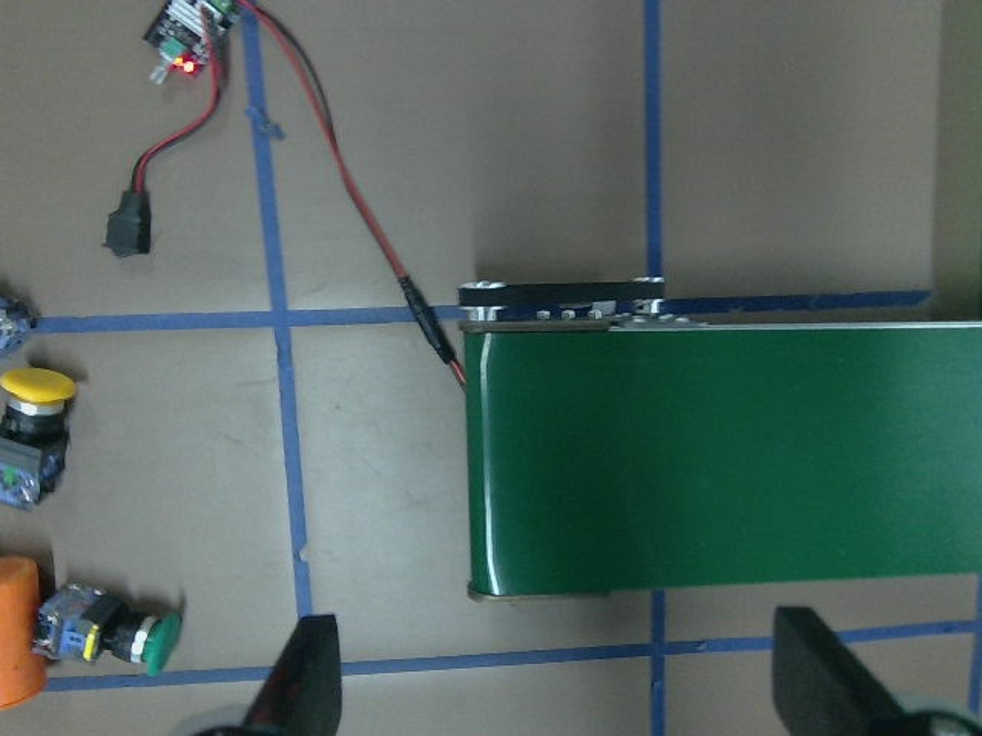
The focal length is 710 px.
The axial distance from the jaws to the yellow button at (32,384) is 26 centimetres.
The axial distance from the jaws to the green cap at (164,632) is 28 centimetres.
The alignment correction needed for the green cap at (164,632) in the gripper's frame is 23 centimetres left and 14 centimetres down.
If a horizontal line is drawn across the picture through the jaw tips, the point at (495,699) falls below it.
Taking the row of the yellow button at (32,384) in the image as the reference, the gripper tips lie below it.
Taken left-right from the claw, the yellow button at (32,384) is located 29 centimetres left.
